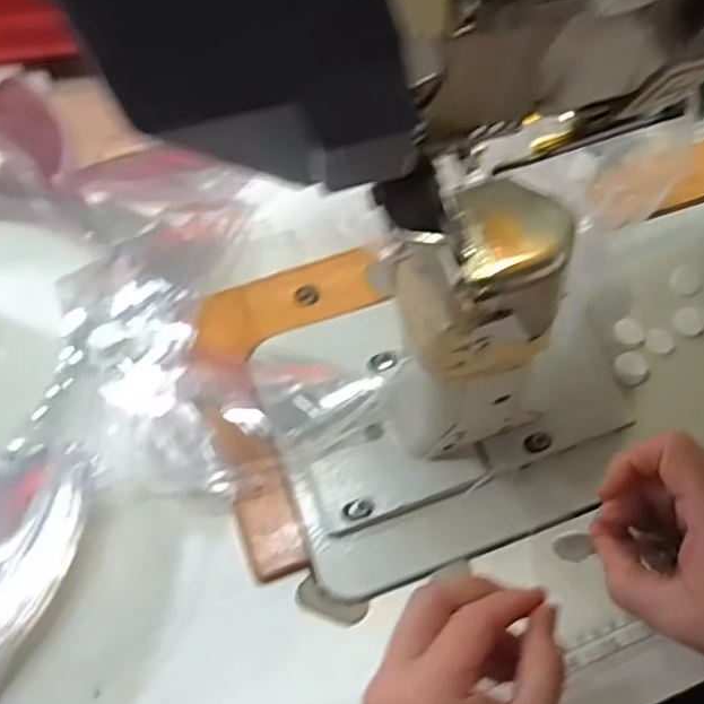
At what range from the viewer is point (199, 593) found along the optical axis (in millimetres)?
418

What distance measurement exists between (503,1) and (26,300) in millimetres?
518

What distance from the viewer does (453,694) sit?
0.858 ft

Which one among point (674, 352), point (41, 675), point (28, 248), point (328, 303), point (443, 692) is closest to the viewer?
point (443, 692)

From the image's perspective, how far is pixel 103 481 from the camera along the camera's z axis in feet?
1.49

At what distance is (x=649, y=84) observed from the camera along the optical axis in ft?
0.67

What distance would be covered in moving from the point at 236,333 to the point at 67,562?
0.534 ft

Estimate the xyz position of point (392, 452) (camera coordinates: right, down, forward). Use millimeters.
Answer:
(27, 61, 426)

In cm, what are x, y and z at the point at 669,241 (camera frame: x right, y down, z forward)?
(22.1, -7.7, 46.6)

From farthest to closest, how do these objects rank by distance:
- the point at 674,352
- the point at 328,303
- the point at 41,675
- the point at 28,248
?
the point at 28,248 → the point at 328,303 → the point at 674,352 → the point at 41,675

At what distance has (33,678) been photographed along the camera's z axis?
0.39 meters

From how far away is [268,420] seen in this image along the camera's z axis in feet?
1.47

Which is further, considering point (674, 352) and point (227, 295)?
point (227, 295)

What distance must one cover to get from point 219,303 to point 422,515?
0.652ft

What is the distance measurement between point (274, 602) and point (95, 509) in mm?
117

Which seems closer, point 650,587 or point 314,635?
point 650,587

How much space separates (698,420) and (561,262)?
197 millimetres

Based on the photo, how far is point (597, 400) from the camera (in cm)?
42.5

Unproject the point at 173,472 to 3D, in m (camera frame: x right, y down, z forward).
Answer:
(-0.099, 0.074, 0.453)

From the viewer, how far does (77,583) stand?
1.388ft

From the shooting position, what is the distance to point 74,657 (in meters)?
0.40

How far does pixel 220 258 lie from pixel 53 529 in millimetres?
209

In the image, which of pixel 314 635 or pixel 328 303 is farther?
pixel 328 303
